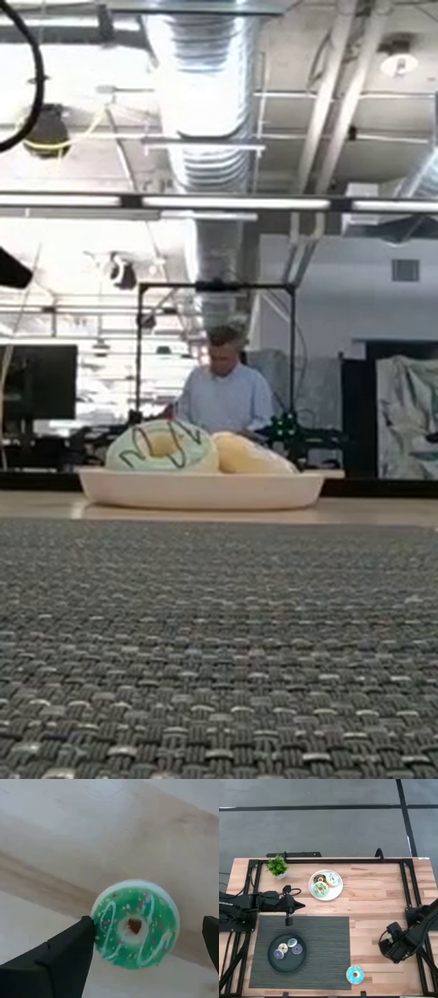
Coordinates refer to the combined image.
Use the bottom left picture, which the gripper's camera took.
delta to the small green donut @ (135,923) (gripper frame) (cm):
left: 0.8, up: 0.3 and back: 0.5
